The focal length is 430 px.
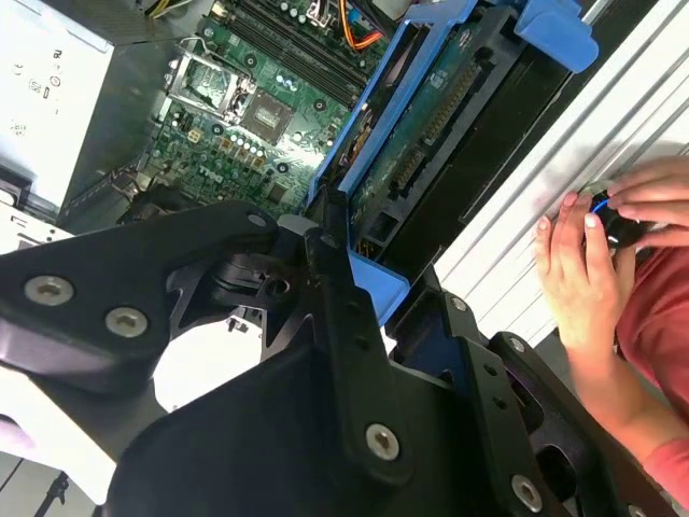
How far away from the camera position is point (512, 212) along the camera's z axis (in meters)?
0.493

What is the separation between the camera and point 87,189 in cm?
35.0

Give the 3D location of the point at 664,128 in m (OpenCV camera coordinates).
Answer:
(0.339, -0.135, 0.444)

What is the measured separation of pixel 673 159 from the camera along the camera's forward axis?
0.425 m

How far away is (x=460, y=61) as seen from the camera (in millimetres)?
114

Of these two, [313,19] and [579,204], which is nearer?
[313,19]

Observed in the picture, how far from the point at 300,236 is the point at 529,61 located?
0.072 meters

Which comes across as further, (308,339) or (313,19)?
(313,19)

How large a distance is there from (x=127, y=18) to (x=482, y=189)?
0.341m

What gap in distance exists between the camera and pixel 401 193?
12.4 centimetres

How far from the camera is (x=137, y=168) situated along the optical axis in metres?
0.437

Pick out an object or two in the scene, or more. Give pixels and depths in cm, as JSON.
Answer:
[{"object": "disk", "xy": [432, 140], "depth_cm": 11.7}]

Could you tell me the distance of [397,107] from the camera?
141 mm

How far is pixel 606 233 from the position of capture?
44.2cm

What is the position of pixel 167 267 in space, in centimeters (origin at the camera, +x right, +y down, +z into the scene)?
(-3.3, 0.2, 8.0)

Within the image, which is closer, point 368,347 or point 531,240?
point 368,347

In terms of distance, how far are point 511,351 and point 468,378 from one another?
32mm
